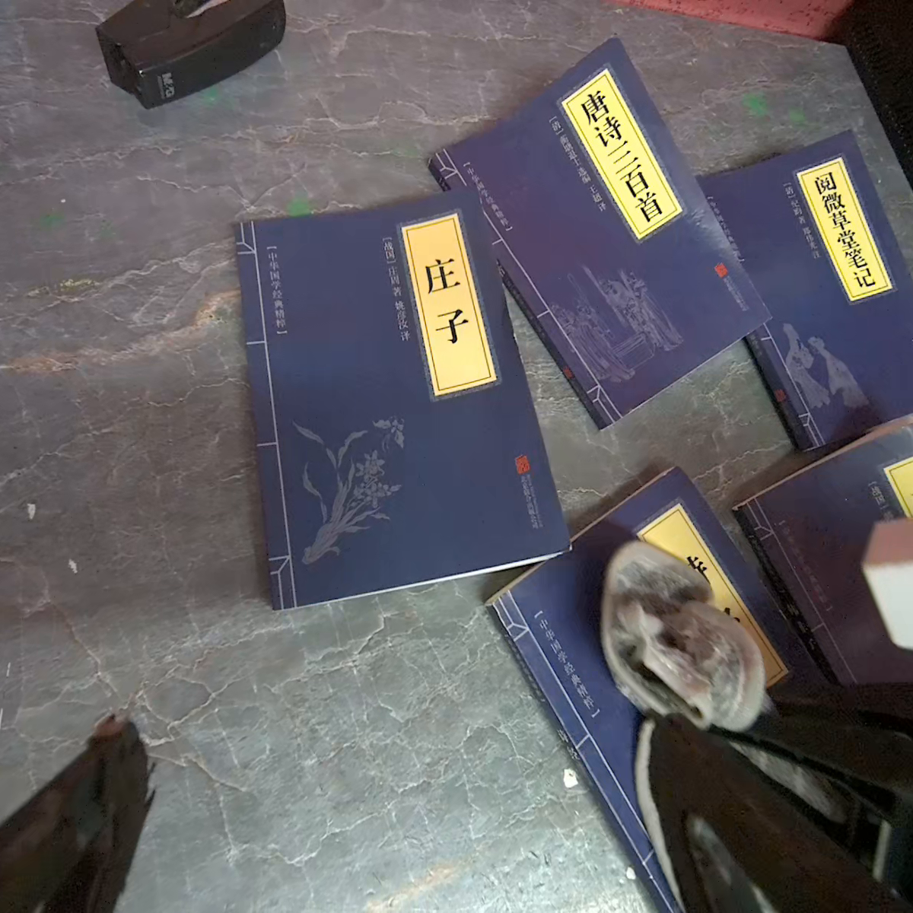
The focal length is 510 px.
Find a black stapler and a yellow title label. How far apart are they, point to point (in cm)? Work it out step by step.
Black stapler: at (173, 49), depth ≈ 27.4 cm
Yellow title label: at (599, 116), depth ≈ 31.2 cm
Difference in the image plane ≈ 24.3 cm
Depth difference = 31.2 − 27.4 = 3.8 cm
Distance = √(difference in the image plane² + depth difference²) = √(24.3² + 3.8²) = 24.6 cm
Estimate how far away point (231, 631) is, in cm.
22.1
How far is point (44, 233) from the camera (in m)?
0.256
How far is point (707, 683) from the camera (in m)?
0.202
